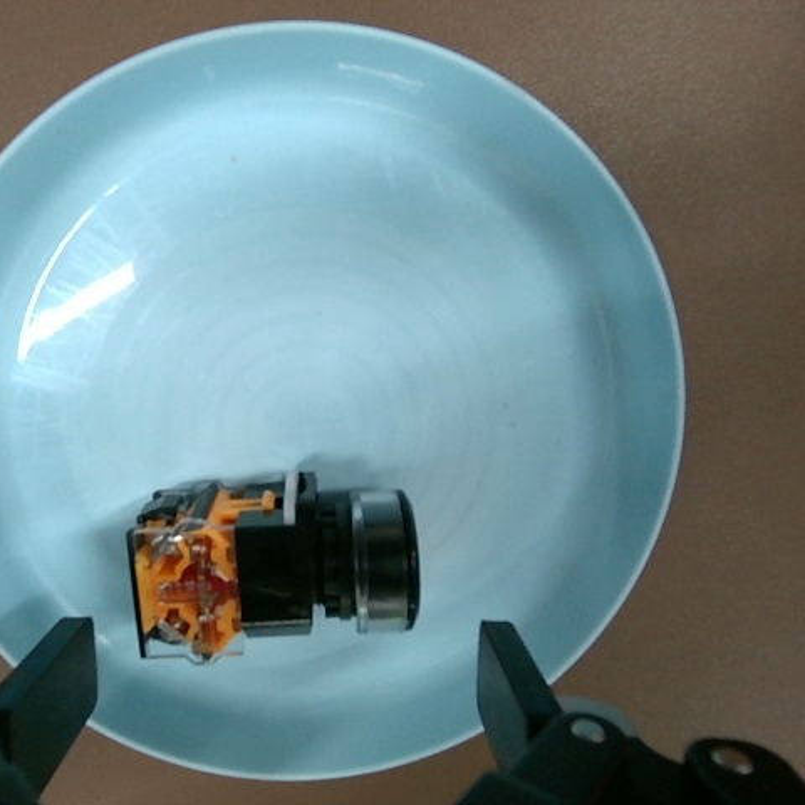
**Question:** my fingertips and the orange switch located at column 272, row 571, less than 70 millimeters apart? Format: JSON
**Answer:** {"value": true}

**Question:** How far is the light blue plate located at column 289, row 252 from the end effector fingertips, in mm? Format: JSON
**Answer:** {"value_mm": 101}

